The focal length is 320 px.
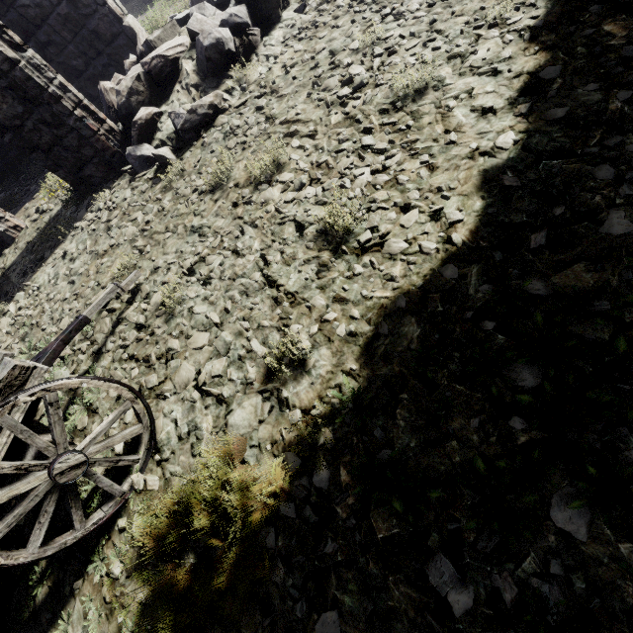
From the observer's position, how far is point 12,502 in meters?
3.19

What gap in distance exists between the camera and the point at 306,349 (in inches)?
96.3

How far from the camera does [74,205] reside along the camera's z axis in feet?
17.9

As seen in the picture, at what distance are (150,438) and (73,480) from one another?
58cm

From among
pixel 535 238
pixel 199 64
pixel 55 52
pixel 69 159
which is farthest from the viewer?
pixel 55 52

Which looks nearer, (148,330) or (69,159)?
(148,330)

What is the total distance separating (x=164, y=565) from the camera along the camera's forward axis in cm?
224

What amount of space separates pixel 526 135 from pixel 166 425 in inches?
147

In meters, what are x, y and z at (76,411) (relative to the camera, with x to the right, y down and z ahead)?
(-2.50, 0.99, 3.30)

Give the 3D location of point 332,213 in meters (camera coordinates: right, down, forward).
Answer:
(0.15, -0.93, 2.85)

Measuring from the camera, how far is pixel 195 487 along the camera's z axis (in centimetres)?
213

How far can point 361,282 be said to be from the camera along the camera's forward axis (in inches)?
98.0

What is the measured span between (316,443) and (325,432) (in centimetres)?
10

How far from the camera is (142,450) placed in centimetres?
267

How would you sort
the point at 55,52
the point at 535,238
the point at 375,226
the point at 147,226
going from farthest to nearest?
1. the point at 55,52
2. the point at 147,226
3. the point at 375,226
4. the point at 535,238

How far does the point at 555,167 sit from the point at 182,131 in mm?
4611

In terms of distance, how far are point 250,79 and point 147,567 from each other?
5.89 meters

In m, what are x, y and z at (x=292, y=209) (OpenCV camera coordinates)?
(-0.24, -1.08, 3.19)

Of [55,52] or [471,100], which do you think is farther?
[55,52]

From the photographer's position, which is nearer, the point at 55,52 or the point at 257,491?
the point at 257,491

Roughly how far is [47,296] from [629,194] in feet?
21.0

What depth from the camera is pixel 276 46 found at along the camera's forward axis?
481 cm

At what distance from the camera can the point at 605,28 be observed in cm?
251
